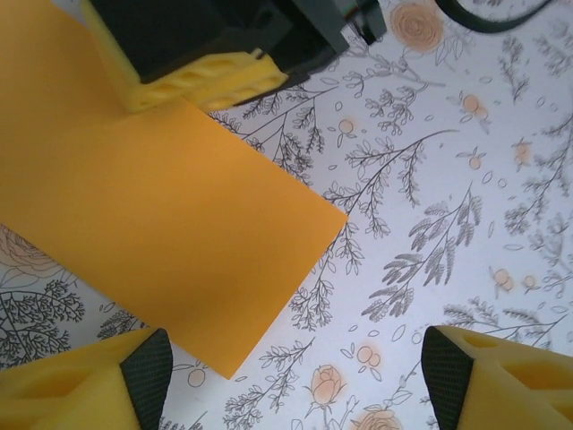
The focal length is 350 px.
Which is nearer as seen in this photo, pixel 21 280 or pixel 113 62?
pixel 113 62

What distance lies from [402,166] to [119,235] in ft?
0.53

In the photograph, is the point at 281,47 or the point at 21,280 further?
the point at 21,280

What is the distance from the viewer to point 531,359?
70 millimetres

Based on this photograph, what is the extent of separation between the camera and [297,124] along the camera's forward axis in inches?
8.09

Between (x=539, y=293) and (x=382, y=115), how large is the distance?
5.85 inches

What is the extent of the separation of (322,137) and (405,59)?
8.5 cm

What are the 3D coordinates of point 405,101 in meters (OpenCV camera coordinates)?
(0.075, -0.073, 0.224)

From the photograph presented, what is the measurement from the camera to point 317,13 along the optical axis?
0.335 feet

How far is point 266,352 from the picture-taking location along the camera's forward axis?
177 millimetres

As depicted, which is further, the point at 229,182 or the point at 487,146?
the point at 487,146

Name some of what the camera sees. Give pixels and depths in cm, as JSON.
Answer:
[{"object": "floral desk", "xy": [447, 224], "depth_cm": 21.3}]

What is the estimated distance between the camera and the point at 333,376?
181 mm

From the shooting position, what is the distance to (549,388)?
2.70 inches

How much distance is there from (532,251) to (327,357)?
15.0 cm

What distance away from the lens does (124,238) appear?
16.1 centimetres

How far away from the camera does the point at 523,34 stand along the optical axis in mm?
257

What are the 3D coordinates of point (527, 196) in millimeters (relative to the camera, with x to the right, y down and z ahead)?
(158, -13, 229)
